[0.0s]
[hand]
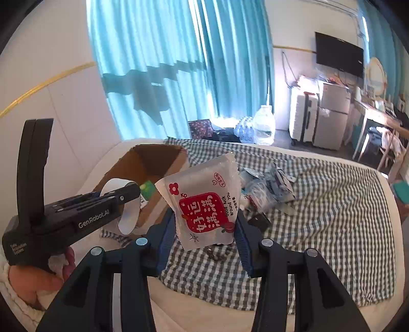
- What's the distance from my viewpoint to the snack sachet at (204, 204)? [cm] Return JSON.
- {"estimate_cm": 10.1}
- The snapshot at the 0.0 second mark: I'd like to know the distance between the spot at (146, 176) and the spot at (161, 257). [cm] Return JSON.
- {"estimate_cm": 58.9}
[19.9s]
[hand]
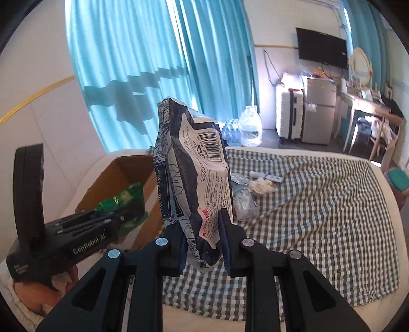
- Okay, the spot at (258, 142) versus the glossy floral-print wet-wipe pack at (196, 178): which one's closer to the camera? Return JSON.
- {"estimate": "glossy floral-print wet-wipe pack at (196, 178)"}
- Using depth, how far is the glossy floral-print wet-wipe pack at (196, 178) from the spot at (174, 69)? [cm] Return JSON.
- {"estimate_cm": 197.1}
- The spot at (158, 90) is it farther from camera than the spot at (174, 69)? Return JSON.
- {"estimate": false}
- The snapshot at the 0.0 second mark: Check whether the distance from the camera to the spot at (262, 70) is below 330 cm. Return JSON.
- {"estimate": true}
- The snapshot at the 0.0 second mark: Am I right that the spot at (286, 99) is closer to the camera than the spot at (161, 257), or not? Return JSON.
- {"estimate": false}
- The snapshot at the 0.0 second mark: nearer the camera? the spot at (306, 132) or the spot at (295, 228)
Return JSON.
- {"estimate": "spot at (295, 228)"}
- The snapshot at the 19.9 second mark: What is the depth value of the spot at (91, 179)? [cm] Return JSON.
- {"estimate_cm": 68.4}
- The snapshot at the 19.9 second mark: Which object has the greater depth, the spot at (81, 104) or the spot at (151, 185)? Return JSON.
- {"estimate": "spot at (81, 104)"}
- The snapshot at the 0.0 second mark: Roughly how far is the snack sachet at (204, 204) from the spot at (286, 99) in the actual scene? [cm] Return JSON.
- {"estimate_cm": 214.3}
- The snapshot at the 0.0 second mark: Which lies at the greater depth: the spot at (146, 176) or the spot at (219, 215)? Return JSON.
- {"estimate": "spot at (146, 176)"}
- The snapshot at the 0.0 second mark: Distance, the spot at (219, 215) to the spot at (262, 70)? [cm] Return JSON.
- {"estimate_cm": 215.1}
